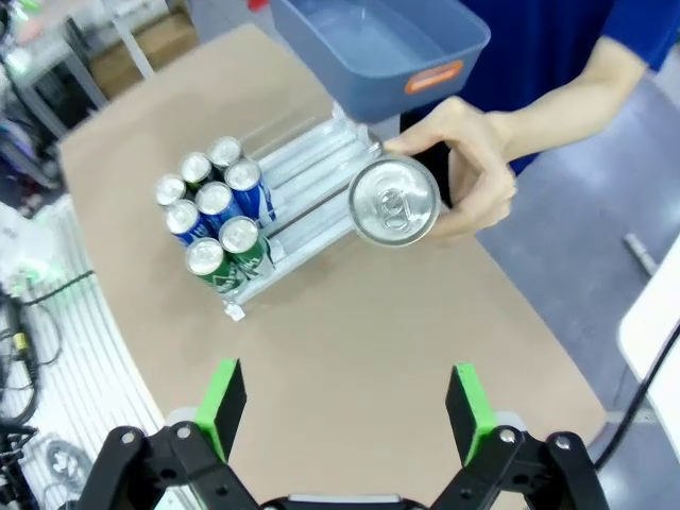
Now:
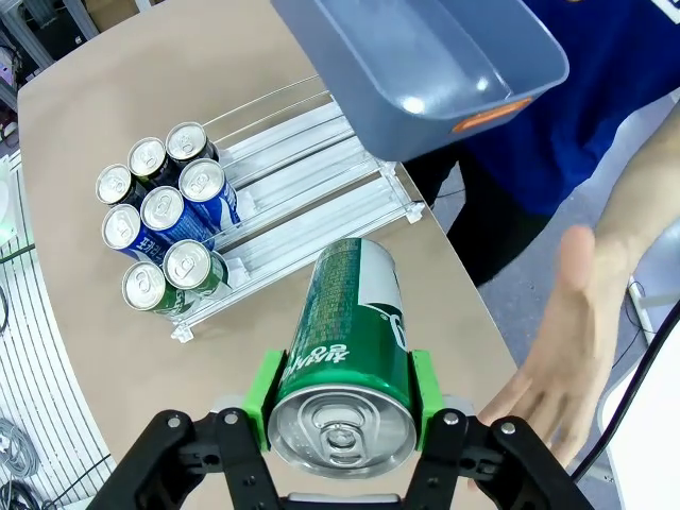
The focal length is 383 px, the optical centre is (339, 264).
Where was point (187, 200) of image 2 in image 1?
[233, 190]
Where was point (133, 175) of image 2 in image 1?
[184, 182]
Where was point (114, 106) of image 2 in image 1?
[152, 144]
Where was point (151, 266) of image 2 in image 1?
[209, 240]
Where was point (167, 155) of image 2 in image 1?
[211, 163]
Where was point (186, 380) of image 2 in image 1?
[241, 353]
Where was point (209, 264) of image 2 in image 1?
[256, 234]
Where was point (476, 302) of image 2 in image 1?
[480, 253]
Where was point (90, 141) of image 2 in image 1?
[135, 174]
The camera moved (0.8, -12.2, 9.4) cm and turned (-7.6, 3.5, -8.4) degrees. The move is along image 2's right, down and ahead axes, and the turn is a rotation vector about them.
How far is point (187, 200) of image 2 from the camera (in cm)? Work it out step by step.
In image 1: (233, 190)
Lens distortion: too large to triangulate
Estimated depth: about 39.2 cm
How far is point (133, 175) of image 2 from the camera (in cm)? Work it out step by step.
In image 1: (184, 182)
Lens distortion: too large to triangulate
Estimated depth: about 41.0 cm
